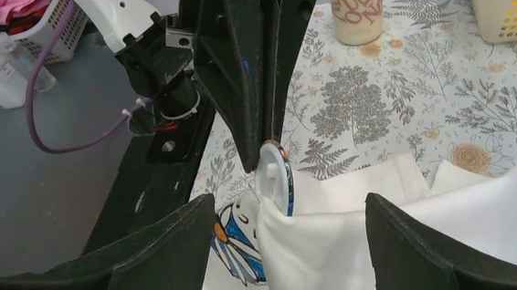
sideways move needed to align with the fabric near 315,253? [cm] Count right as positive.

1.1

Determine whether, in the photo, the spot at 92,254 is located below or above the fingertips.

below

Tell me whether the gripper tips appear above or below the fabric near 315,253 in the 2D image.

above

